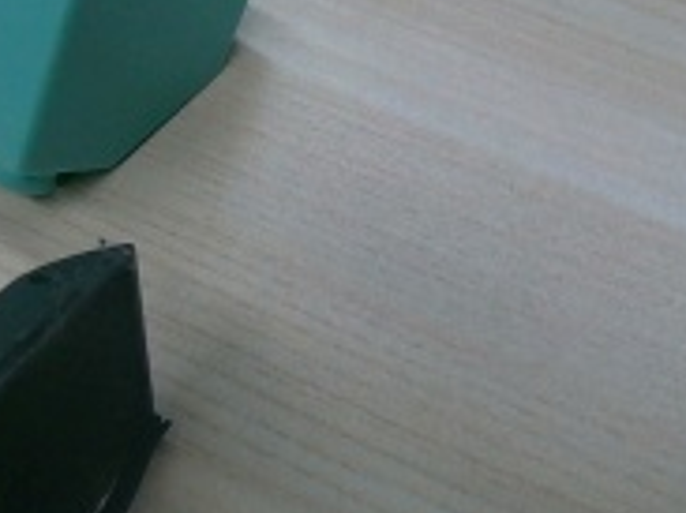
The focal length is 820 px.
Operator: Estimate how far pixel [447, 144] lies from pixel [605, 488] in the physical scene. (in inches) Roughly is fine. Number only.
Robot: 2
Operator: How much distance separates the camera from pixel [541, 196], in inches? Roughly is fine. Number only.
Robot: 4
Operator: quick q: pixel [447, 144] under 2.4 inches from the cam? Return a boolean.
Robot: false
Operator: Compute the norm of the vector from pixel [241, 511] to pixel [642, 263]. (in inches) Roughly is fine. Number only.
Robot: 2
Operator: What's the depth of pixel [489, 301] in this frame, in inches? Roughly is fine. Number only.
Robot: 4
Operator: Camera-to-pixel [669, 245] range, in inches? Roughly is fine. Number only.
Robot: 4
